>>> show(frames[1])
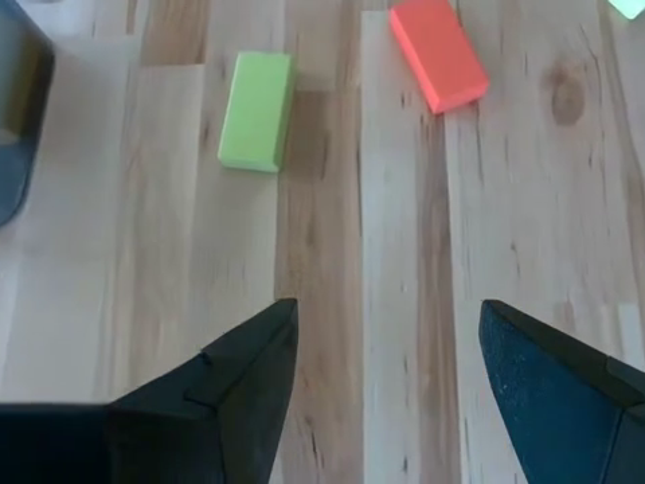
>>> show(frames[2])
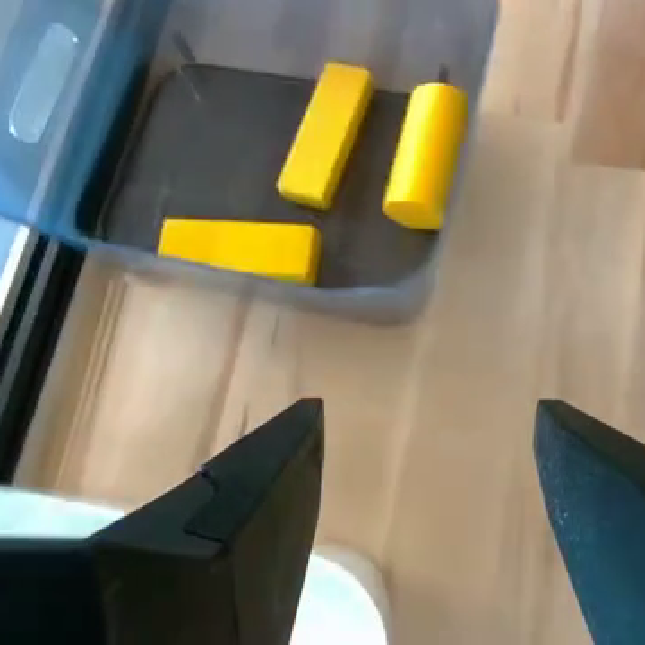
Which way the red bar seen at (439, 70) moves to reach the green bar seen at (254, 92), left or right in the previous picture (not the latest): left.
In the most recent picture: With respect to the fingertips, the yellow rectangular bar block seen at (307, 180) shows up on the left side of the frame.
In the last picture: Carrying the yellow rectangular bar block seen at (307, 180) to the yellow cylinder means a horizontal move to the right in the frame.
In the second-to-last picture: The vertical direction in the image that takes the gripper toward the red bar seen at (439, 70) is up.
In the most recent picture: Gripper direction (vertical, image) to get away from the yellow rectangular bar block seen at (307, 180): down.
